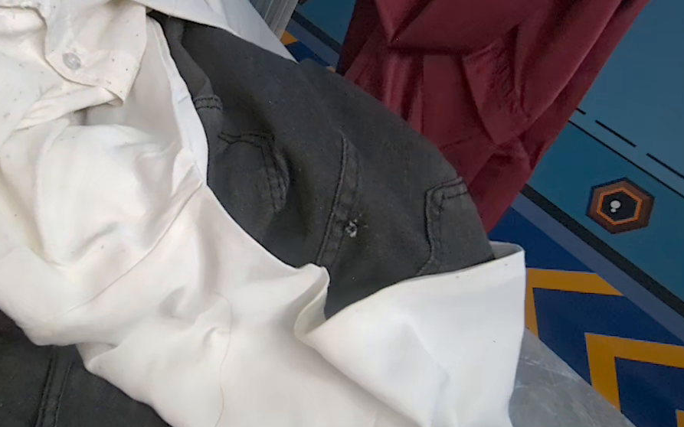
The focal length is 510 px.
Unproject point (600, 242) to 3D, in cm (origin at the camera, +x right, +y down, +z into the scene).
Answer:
(22.0, 2.4, 57.2)

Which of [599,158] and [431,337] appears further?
[599,158]

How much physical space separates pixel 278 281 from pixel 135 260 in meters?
0.077

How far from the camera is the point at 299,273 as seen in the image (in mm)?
291

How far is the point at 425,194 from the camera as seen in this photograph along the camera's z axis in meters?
0.333

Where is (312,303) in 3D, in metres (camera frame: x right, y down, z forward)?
(-0.018, 0.045, 0.288)

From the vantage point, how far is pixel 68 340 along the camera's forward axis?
225 millimetres

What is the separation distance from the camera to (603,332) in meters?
0.590

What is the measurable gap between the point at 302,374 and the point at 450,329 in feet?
0.250

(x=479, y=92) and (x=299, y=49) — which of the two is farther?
(x=299, y=49)

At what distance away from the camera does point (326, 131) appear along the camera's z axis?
1.079ft

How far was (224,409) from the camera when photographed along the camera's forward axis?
0.264 metres

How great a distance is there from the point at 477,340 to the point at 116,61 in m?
0.254

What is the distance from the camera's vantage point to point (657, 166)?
1.764ft

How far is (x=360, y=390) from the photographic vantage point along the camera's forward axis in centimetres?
27.5

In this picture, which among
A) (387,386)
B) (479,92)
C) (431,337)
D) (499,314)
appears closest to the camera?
(387,386)

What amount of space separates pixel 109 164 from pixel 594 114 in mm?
446

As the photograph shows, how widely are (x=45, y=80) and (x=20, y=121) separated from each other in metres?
0.032

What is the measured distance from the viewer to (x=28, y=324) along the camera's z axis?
8.35 inches

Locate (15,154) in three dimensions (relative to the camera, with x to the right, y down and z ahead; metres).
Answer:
(-0.161, -0.027, 0.223)

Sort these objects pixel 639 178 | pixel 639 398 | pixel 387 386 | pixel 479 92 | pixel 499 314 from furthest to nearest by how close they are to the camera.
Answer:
pixel 639 398
pixel 639 178
pixel 479 92
pixel 499 314
pixel 387 386

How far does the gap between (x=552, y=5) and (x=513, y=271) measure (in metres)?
0.163

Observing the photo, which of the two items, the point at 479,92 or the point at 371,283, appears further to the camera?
the point at 479,92
